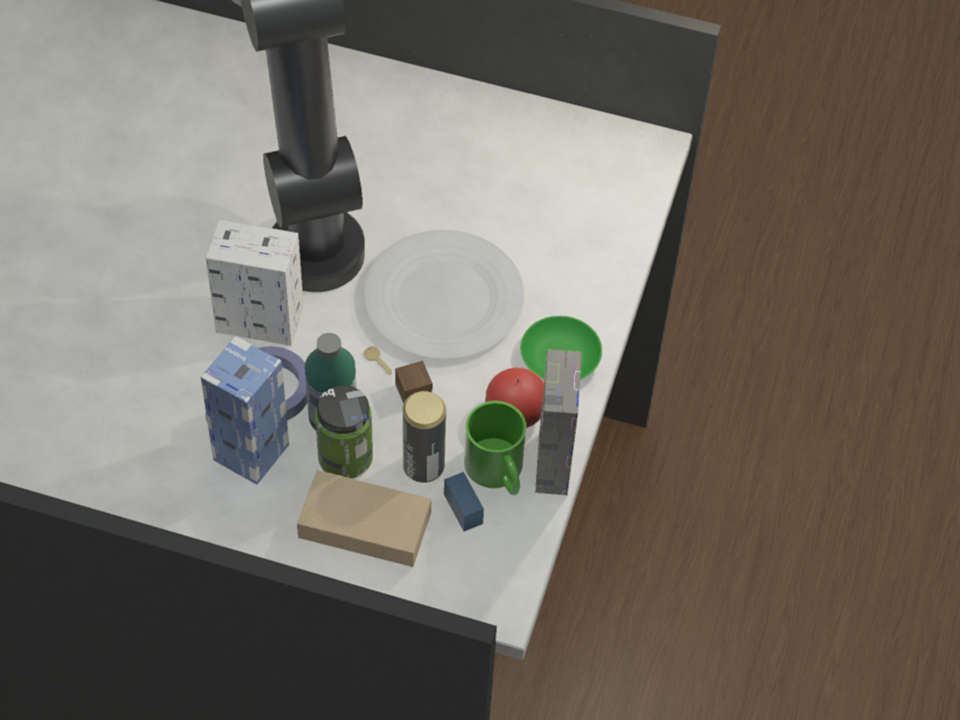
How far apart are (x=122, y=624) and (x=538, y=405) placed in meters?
0.636

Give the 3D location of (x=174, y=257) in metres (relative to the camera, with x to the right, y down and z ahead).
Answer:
(-0.410, -0.138, 2.663)

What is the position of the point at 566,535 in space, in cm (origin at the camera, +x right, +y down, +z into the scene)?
(14.5, 29.4, 332.0)

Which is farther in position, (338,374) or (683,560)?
(683,560)

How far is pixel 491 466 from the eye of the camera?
2431mm

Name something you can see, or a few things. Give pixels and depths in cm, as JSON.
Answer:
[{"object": "box", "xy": [364, 518], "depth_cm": 240.3}, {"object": "plate", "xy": [444, 294], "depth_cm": 263.7}]

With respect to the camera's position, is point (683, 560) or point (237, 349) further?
point (683, 560)

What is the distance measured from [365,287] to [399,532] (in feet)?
1.270

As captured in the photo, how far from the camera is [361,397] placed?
240.1cm

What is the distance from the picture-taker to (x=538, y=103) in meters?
2.839

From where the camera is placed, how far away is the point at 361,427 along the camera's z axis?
239.1 centimetres

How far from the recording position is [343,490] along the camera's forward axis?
2.424 meters

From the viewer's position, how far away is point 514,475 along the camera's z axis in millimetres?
2404

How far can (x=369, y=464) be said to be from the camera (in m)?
2.474

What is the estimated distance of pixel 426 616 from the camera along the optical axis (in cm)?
187.8

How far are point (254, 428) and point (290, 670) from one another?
40.5cm

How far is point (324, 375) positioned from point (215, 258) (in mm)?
207
